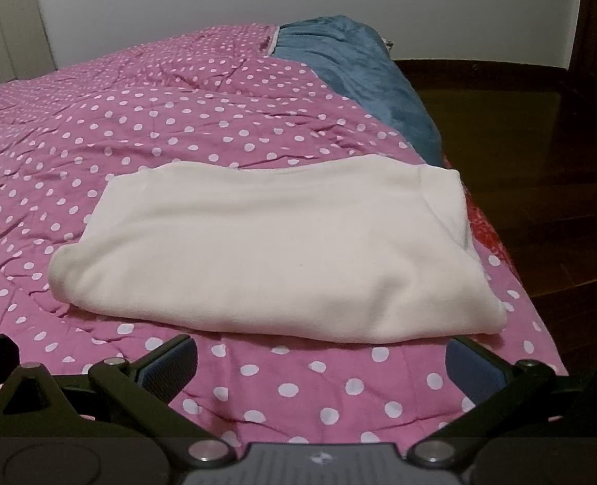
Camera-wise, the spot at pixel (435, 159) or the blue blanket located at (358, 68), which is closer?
spot at pixel (435, 159)
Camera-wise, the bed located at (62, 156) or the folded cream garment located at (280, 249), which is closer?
folded cream garment
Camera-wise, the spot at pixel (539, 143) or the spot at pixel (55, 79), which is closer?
spot at pixel (55, 79)
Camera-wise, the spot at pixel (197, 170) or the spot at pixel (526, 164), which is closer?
spot at pixel (197, 170)
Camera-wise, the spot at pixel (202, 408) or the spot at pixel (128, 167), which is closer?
spot at pixel (202, 408)
